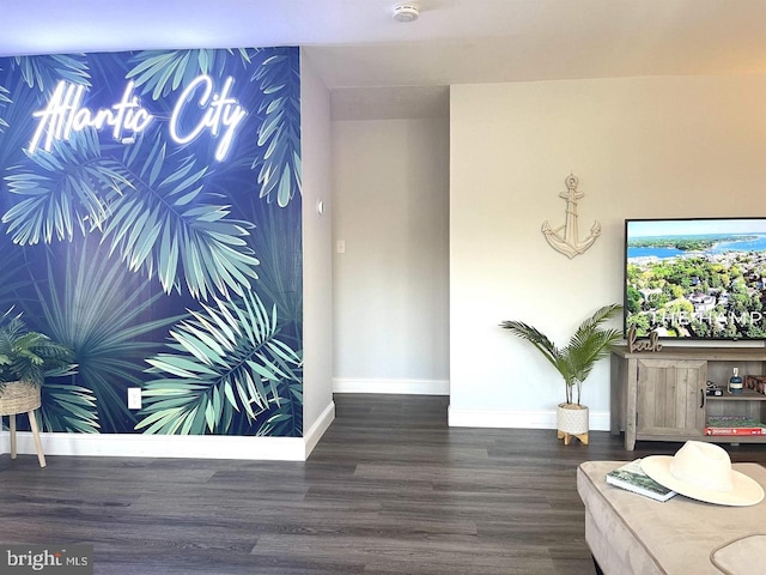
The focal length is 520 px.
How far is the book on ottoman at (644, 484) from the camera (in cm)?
163.2
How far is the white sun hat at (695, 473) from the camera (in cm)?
156.7
